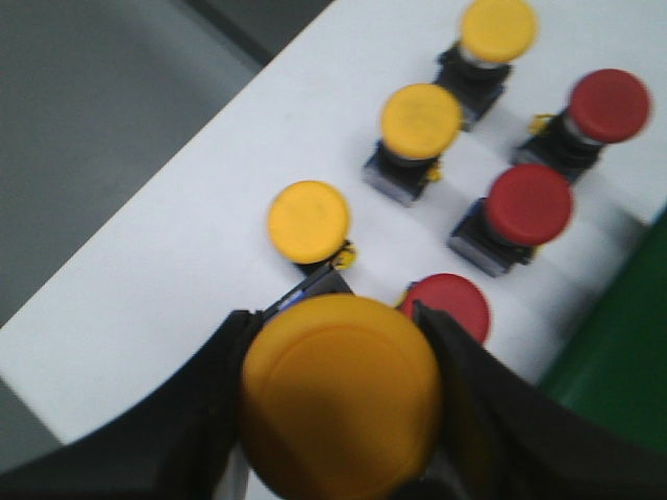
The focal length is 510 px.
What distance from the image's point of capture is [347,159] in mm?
313

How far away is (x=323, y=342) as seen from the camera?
98 millimetres

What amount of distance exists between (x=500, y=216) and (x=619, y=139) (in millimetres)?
68

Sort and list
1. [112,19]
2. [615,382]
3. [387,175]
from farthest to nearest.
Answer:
1. [112,19]
2. [387,175]
3. [615,382]

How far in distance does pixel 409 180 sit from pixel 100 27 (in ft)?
3.994

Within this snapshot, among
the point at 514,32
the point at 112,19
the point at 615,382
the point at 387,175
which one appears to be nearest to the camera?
the point at 615,382

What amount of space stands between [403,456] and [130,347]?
23.0 cm

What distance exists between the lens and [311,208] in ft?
0.742

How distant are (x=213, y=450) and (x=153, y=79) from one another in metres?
1.239

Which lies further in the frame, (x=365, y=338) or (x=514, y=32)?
(x=514, y=32)

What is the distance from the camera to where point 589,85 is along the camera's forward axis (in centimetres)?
24.1

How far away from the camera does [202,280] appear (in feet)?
0.964

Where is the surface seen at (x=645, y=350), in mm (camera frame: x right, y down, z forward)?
(129, 51, 213)

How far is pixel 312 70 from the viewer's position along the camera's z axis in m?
0.330

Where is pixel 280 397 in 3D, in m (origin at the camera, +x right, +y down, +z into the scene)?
(-0.010, 0.032, 0.095)

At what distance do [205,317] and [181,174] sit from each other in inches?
3.47

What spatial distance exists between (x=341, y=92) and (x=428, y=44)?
66 millimetres

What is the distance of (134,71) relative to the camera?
1.197m

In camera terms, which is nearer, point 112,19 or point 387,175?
point 387,175

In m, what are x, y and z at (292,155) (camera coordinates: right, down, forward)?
(-0.026, -0.044, 0.314)

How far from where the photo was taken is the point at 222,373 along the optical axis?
0.089 meters

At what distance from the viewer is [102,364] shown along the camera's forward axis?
28.2cm

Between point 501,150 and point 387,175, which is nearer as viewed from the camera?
point 387,175
